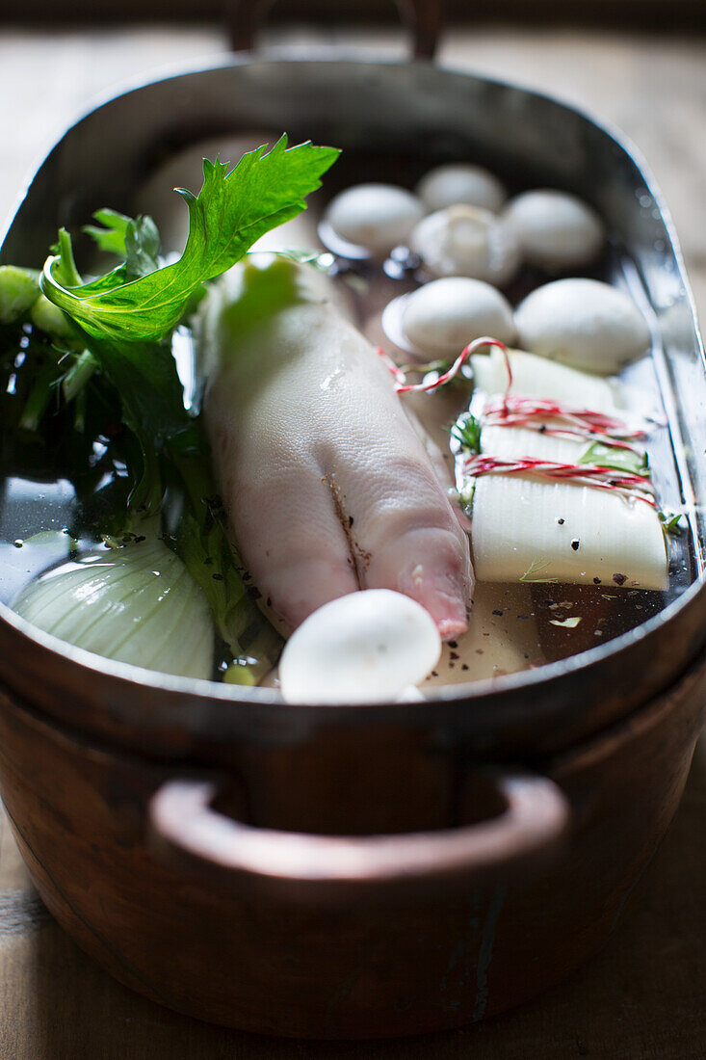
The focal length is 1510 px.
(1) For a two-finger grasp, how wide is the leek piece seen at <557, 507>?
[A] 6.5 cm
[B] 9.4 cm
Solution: A
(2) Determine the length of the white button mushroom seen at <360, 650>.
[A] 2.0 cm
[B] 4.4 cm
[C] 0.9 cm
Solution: B
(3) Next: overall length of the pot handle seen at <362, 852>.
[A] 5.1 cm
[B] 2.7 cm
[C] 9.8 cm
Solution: C
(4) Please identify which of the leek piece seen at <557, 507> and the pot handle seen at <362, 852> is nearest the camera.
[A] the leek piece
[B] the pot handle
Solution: B
